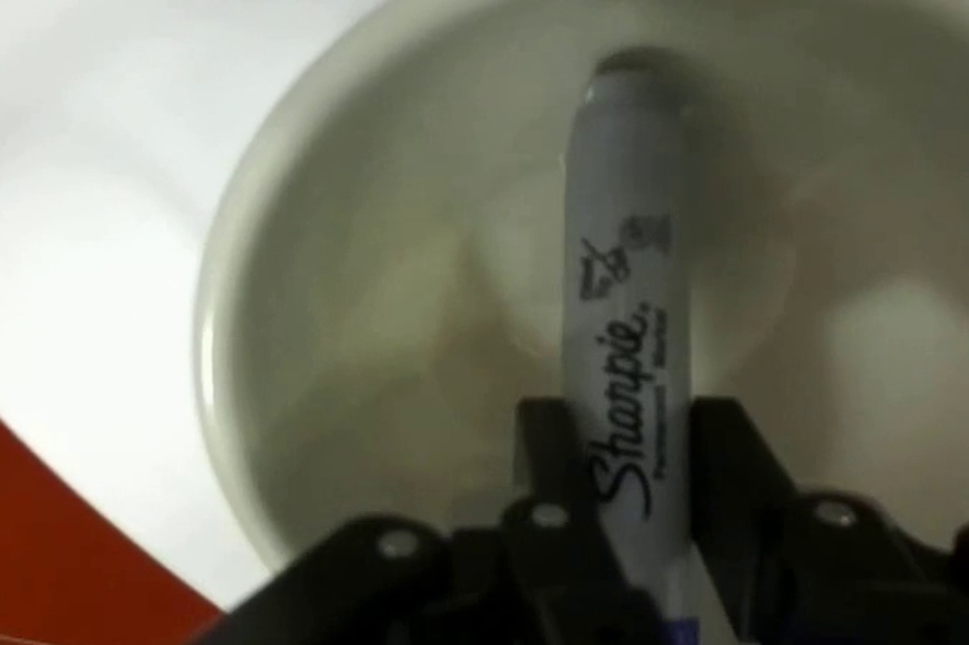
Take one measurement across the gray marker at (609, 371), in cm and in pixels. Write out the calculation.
Real size ~ 1.9 cm
Opposite edges: (564, 373), (689, 370)
Size in pixels = sqrt((689 - 564)**2 + (373 - 370)**2) = 125 px
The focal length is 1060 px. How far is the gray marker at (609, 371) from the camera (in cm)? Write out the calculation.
Depth = focal length * real size / size in pixels = 1060 * 1.9 / 125 = 16.1 cm
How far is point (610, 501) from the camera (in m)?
0.155
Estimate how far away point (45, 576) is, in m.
0.581
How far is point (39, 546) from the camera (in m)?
0.572
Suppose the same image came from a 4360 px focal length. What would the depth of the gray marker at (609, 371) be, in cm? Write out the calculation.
Depth = focal length * real size / size in pixels = 4360 * 1.9 / 125 = 66.3 cm
